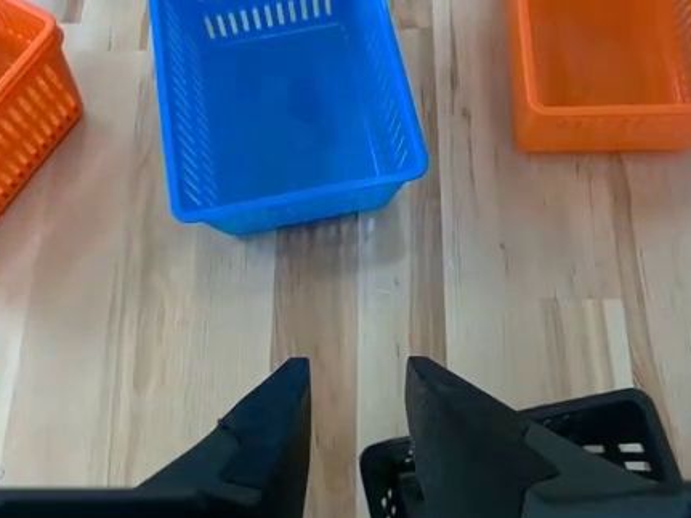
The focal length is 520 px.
### Which side of the black basket at column 610, row 422 would you tap to send it toward the middle of the picture, right or left?
Right

### Which vertical edge of the frame is the closest one to the black basket at column 610, row 422, left or right?
Right

